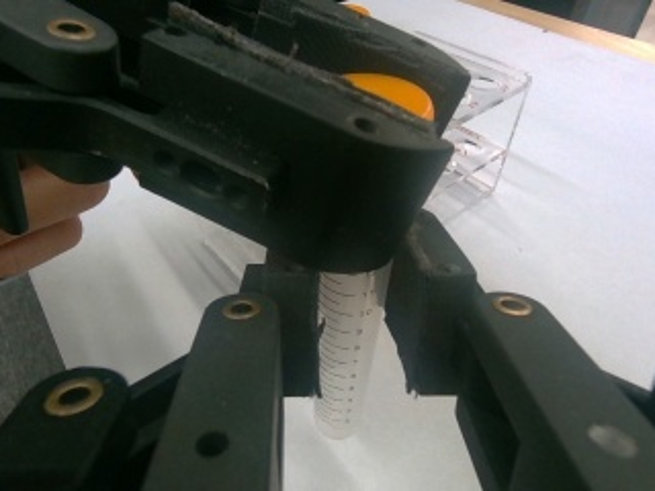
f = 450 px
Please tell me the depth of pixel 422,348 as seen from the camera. The depth is 80 millimeters.
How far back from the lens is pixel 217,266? About 229 millimeters.
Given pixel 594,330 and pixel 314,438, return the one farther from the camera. That would be pixel 594,330.
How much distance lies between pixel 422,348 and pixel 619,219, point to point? Best guess: 228 millimeters.
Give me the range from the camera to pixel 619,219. Depth: 251 millimeters.
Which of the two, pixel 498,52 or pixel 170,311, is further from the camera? Pixel 498,52 is further away.
